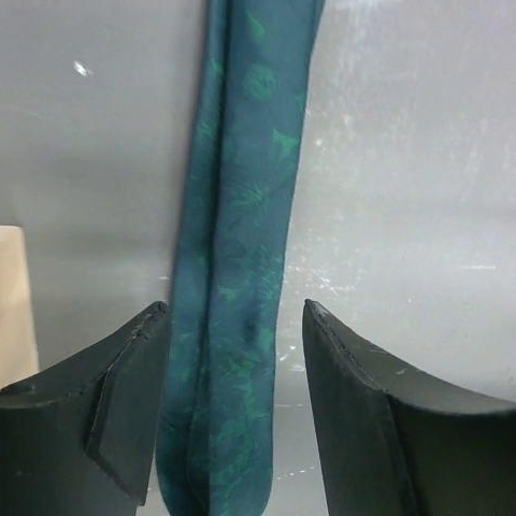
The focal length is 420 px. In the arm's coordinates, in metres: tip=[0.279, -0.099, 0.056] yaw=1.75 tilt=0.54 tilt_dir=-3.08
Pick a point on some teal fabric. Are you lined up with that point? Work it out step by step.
Teal fabric: pixel (213, 454)
Spot straight below the gripper: (230, 278)
Offset right in the image ≈ -0.010 m
Offset up in the image ≈ -0.076 m
Image right, in the arm's axes = (cos(yaw), sin(yaw)) = (cos(1.75), sin(1.75)) = (-0.178, 0.984)
Image up, in the arm's axes = (-sin(yaw), cos(yaw)) = (-0.984, -0.178)
Move = offset right * image right + offset up * image up = -0.010 * (-0.178, 0.984) + (-0.076) * (-0.984, -0.178) = (0.077, 0.004) m
New position = tip + move = (0.279, -0.099) + (0.077, 0.004) = (0.356, -0.095) m
Length of the move = sqrt(0.077^2 + 0.004^2) = 0.077 m
Lined up (within 0.02 m)? 0.077 >= 0.02, so no
